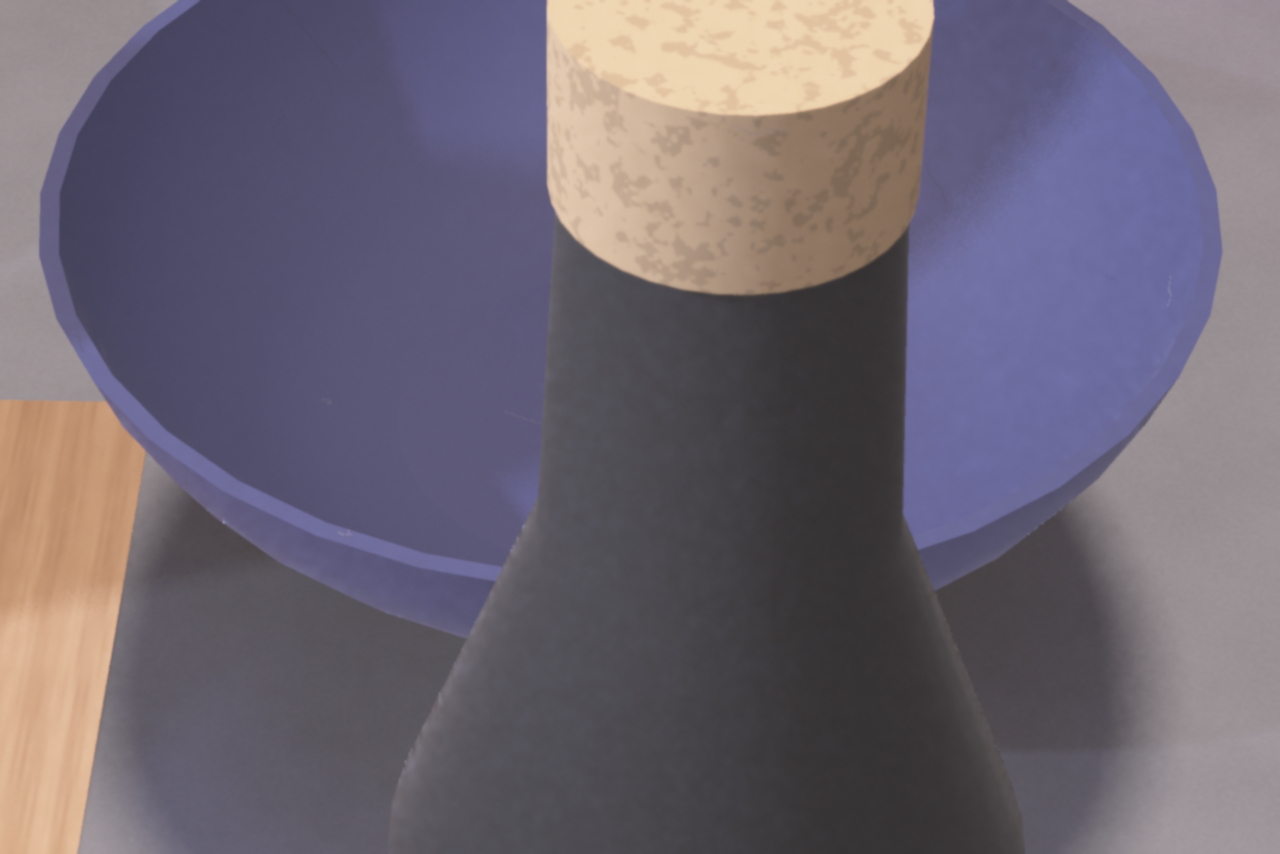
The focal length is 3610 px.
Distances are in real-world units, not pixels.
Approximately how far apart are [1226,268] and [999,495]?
0.309 feet

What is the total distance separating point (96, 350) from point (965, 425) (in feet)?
0.472

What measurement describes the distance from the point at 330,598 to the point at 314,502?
1.5 cm

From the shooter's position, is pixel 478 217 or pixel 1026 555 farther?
pixel 478 217

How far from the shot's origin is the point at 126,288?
0.572 metres

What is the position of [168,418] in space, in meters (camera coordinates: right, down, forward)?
(-0.073, -0.001, 0.555)

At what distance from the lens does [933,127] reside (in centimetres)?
62.0

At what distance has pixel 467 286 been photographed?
617 millimetres

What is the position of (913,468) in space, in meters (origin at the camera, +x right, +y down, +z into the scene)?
(0.044, 0.007, 0.582)

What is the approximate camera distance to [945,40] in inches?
24.40

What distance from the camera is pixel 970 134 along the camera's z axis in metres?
0.616

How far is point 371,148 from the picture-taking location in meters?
0.623

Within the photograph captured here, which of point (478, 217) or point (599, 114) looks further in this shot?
point (478, 217)

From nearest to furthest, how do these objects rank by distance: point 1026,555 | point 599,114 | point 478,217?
1. point 599,114
2. point 1026,555
3. point 478,217

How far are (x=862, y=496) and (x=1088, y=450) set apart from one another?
223 mm

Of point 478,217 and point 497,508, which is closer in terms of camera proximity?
point 497,508

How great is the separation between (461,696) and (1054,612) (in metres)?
0.253

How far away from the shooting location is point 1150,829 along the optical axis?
530 mm

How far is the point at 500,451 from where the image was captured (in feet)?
1.921

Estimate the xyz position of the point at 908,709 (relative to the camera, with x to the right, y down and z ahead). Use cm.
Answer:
(2.3, 2.5, 31.4)

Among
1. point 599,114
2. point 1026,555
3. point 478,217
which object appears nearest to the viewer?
point 599,114

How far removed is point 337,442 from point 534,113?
81mm

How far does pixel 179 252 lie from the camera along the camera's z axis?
1.933ft
